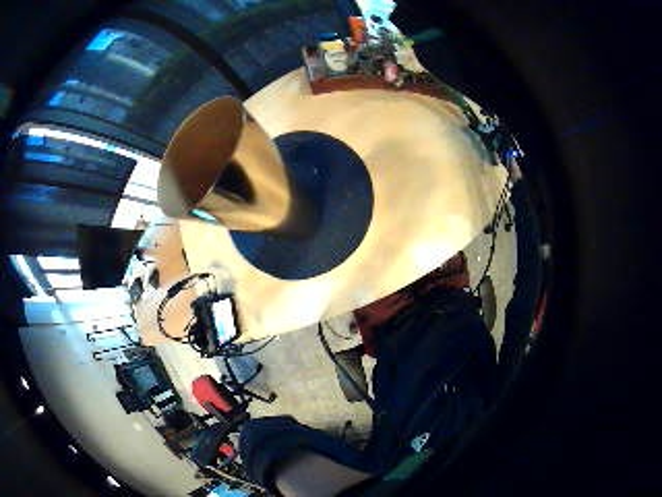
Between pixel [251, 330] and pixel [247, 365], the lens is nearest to pixel [251, 330].
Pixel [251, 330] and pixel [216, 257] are 24.0 centimeters apart.
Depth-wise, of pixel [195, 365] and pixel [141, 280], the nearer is pixel [141, 280].
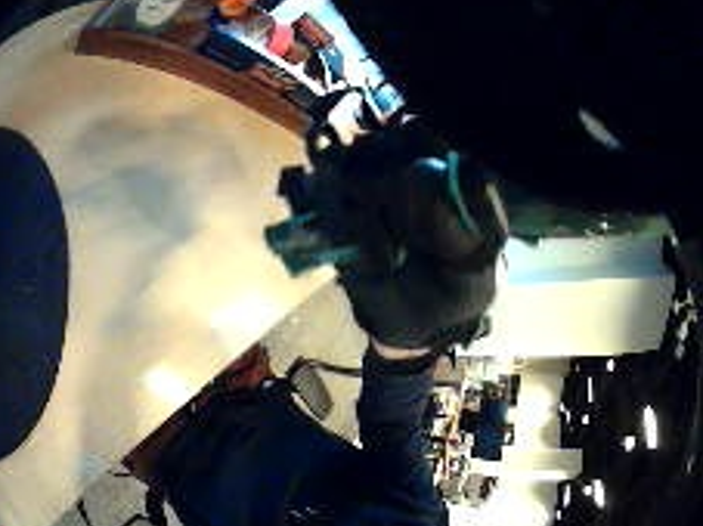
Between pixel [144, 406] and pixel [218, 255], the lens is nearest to pixel [144, 406].
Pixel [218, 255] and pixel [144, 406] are 19.2 centimeters apart.
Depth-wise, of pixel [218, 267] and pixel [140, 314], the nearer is pixel [140, 314].
